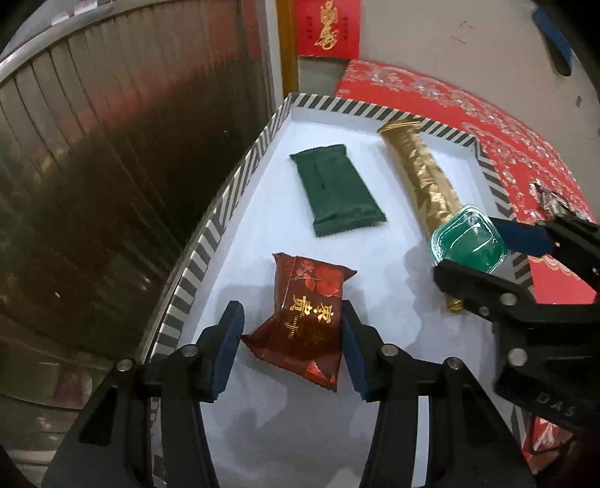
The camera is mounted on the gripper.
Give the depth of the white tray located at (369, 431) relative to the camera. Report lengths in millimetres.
91 mm.
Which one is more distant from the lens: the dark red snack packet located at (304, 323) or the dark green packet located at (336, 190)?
The dark green packet.
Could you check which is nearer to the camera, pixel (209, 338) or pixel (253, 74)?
Pixel (209, 338).
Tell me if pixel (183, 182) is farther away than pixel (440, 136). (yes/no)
Yes.
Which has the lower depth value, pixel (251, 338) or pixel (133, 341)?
Pixel (251, 338).
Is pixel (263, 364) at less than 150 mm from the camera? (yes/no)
Yes.
